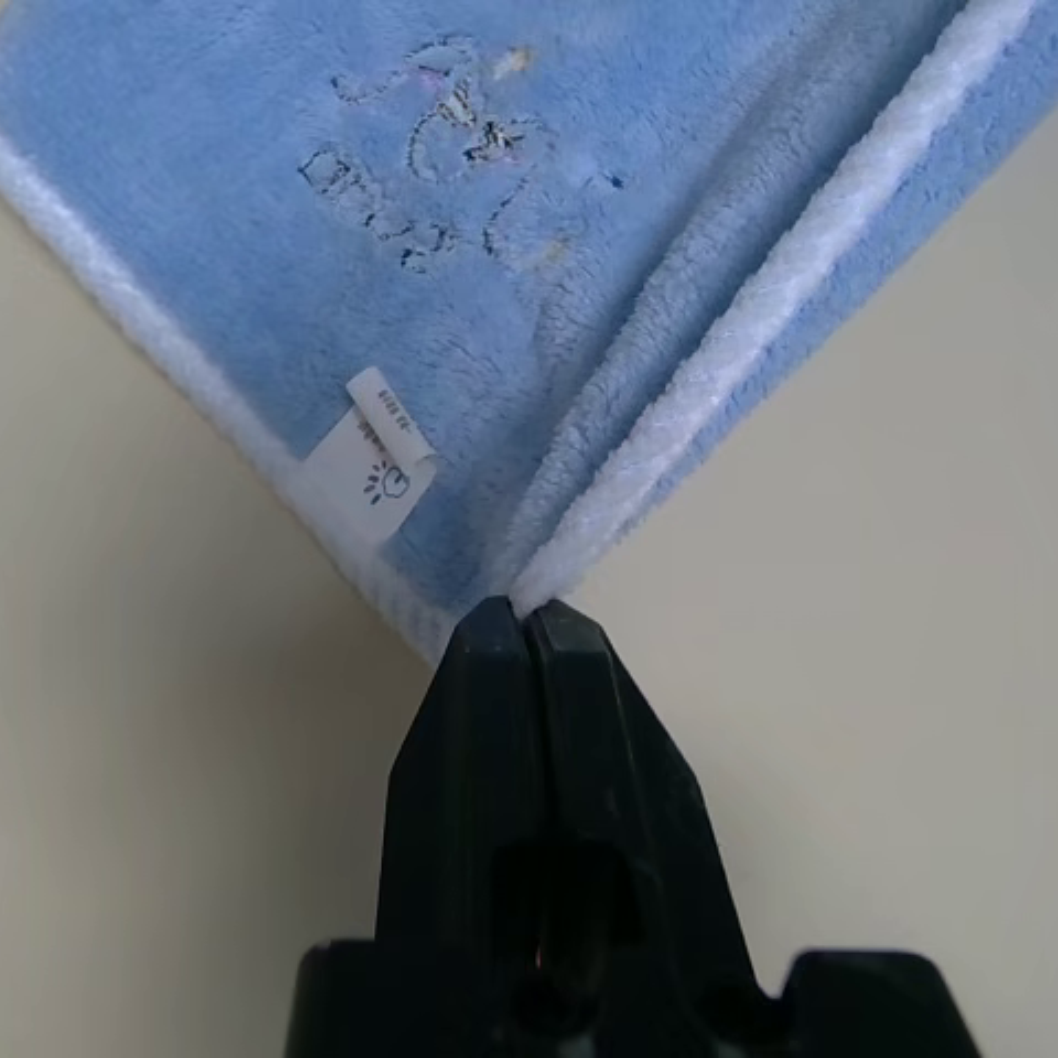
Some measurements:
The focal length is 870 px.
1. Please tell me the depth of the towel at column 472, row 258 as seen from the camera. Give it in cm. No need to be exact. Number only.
15
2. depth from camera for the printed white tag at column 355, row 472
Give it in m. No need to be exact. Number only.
0.15
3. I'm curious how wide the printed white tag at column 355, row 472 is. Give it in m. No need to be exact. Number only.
0.02
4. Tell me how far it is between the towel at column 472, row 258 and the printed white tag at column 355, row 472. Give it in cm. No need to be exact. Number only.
4
